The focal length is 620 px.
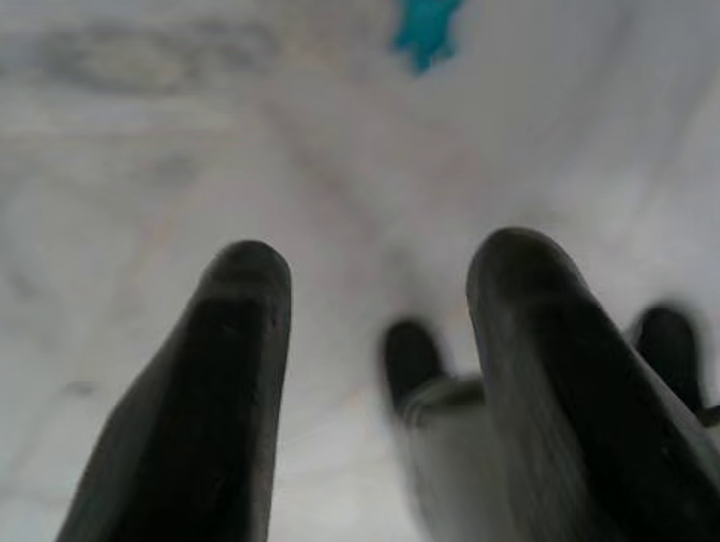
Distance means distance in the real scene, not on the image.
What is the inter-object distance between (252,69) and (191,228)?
0.180m

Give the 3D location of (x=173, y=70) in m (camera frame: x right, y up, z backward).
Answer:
(-0.200, 0.214, -0.650)

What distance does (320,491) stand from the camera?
665 mm

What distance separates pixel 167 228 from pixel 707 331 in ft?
1.877

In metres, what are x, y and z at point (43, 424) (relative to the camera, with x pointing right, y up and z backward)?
(-0.339, -0.163, -0.665)

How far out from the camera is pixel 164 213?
649 mm

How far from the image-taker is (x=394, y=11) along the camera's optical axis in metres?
0.642

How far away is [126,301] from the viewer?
655 mm

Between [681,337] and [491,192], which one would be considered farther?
[491,192]

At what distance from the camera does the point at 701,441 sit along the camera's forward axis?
0.069 m

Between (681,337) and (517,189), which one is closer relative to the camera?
(681,337)

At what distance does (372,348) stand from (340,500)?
16.2 centimetres

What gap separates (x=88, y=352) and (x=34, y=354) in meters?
0.060

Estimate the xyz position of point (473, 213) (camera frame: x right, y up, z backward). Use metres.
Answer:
(0.117, 0.060, -0.650)

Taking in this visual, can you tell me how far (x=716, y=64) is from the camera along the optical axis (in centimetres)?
67.3

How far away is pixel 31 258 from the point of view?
2.154 ft

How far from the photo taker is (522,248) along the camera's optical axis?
0.096 meters

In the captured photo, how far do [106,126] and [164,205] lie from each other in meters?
0.107

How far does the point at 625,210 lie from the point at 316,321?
1.121ft

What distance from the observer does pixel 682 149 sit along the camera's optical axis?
2.166 ft
